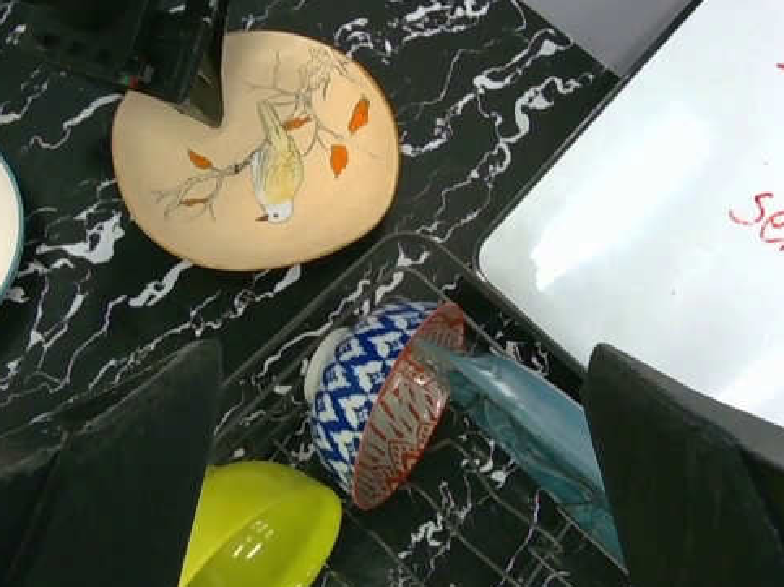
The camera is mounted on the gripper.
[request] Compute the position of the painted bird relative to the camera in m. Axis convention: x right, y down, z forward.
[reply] (-0.093, -0.083, 0.466)
